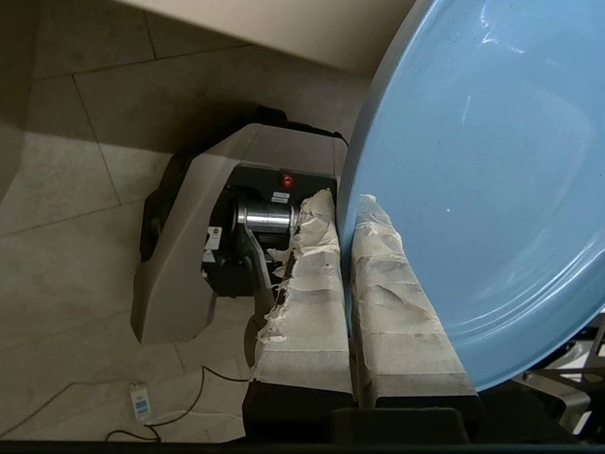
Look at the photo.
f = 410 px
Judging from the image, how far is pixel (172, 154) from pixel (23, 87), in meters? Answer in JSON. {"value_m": 0.352}
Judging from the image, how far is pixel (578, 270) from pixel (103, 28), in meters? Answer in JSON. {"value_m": 0.987}
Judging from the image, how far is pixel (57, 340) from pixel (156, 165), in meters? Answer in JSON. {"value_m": 0.592}
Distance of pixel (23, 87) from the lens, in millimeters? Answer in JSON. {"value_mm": 754}
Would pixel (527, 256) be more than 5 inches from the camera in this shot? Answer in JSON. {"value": true}
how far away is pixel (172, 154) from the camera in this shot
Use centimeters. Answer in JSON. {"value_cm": 104.6}
